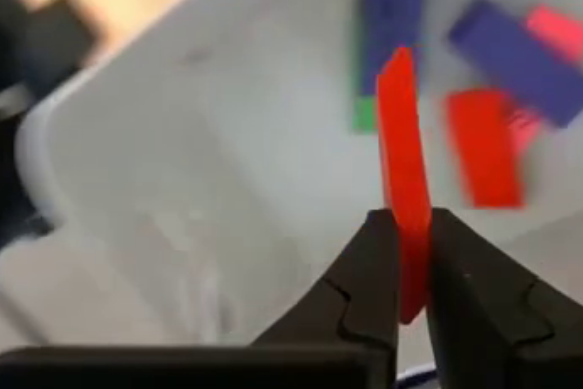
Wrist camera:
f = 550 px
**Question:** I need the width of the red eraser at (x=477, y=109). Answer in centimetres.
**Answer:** 1.9cm.

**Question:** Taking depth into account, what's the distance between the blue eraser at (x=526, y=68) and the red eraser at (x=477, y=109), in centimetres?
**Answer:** 2.2cm.

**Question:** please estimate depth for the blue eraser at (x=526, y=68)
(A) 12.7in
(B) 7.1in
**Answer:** (B)

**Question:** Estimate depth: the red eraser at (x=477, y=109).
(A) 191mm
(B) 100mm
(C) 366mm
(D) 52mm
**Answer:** (A)

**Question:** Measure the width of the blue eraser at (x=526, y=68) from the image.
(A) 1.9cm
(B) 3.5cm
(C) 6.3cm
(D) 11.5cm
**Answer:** (A)

